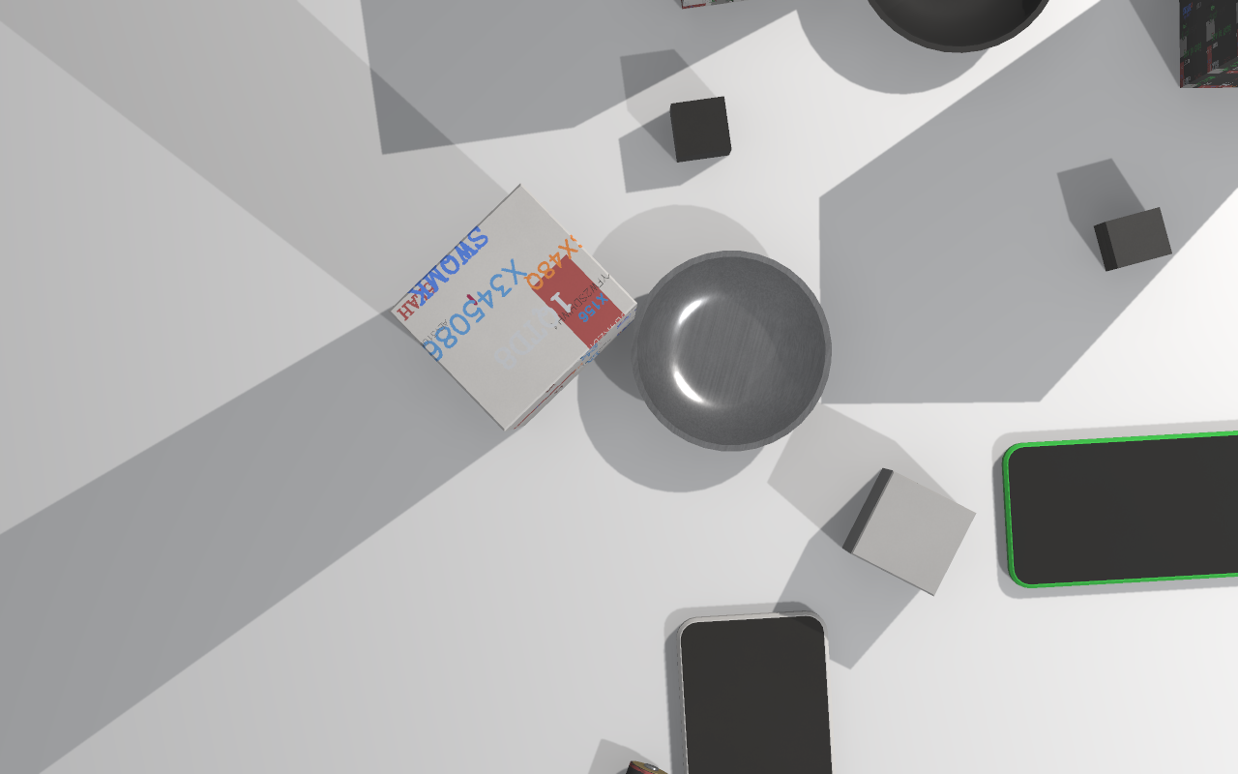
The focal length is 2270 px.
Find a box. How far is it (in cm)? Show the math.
Position in the image: (515, 310)
Edges: (450, 374), (581, 247)
Apparent span = √((581 − 450)² + (374 − 247)²) = 182 px
Physical span ≈ 7.3 cm
Depth = focal length × physical span / apparent span = 2270 × 7.3 / 182 = 91.0 cm
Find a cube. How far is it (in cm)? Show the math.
Position in the image: (908, 530)
Edges: (863, 507), (955, 554)
Apparent span = √((955 − 863)² + (554 − 507)²) = 103 px
Physical span ≈ 4.8 cm
Depth = focal length × physical span / apparent span = 2270 × 4.8 / 103 = 105.8 cm
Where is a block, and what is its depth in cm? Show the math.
Position in the image: (1133, 239)
Edges: (1100, 248), (1165, 230)
Apparent span = √((1165 − 1100)² + (248 − 230)²) = 67 px
Physical span ≈ 3.1 cm
Depth = focal length × physical span / apparent span = 2270 × 3.1 / 67 = 105.0 cm
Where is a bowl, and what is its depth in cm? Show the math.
Position in the image: (731, 350)
Edges: (631, 351), (831, 351)
Apparent span = 831 − 631 = 200 px
Physical span ≈ 9.5 cm
Depth = focal length × physical span / apparent span = 2270 × 9.5 / 200 = 107.8 cm
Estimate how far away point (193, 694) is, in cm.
110.3
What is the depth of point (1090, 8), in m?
1.105
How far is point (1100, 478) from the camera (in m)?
1.095
